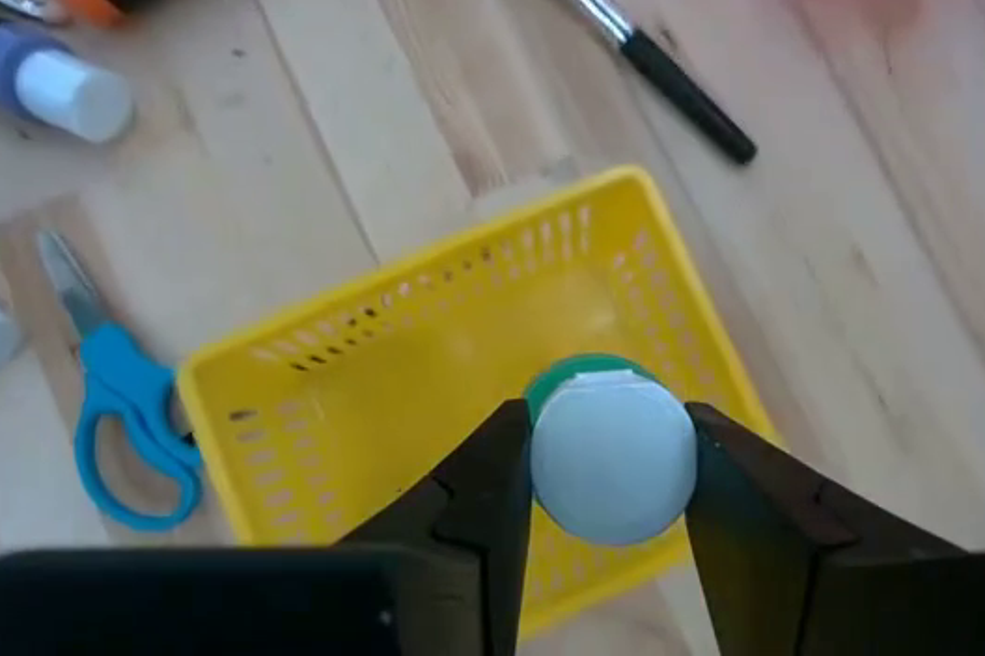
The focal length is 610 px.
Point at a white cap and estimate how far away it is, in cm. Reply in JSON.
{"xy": [75, 95], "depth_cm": 21.3}
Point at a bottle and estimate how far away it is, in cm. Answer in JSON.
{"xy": [17, 68], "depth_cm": 21.2}
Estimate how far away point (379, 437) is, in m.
0.23
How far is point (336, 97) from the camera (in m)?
0.24
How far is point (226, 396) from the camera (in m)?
0.19
